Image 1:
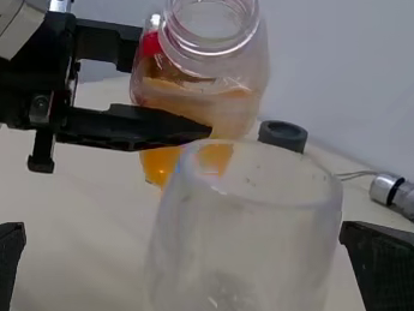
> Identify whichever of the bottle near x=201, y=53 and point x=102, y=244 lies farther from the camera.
point x=102, y=244
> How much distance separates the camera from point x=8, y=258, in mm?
88
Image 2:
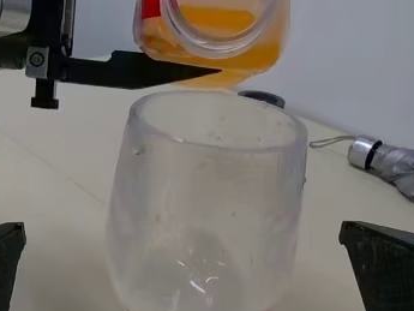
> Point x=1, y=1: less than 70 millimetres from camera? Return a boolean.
False
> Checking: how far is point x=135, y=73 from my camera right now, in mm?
204
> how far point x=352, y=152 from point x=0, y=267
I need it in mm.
559
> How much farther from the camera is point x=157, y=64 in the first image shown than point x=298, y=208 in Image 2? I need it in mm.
45
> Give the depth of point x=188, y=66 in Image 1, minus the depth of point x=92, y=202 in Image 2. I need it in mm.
-198
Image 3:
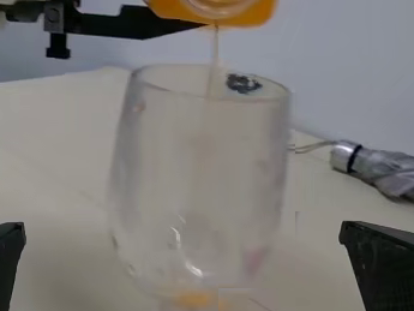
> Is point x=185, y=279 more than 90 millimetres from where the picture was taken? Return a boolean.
True
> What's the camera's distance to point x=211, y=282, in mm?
185
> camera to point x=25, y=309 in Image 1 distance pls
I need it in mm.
308
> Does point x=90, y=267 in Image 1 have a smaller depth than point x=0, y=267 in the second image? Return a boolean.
False
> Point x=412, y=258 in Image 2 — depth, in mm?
83
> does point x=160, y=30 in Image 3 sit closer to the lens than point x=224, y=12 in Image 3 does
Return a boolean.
False
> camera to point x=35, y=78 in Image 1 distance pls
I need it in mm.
211
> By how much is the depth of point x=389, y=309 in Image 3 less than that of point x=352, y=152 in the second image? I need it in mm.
512
